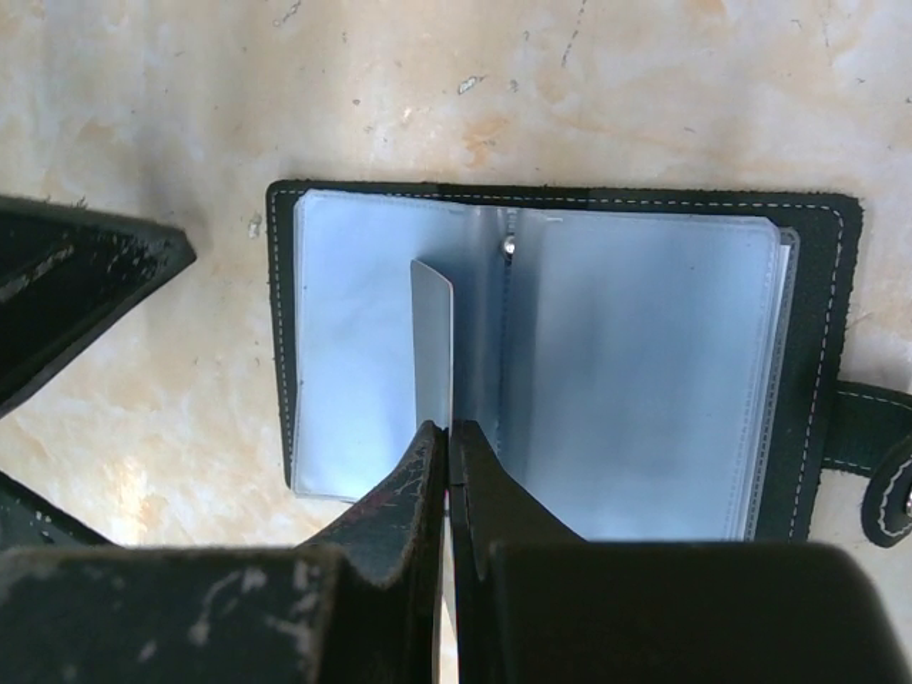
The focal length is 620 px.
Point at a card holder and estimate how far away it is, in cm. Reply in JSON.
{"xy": [644, 381], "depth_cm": 15.3}
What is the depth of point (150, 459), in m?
0.253
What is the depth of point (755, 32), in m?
0.131
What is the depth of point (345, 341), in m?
0.187
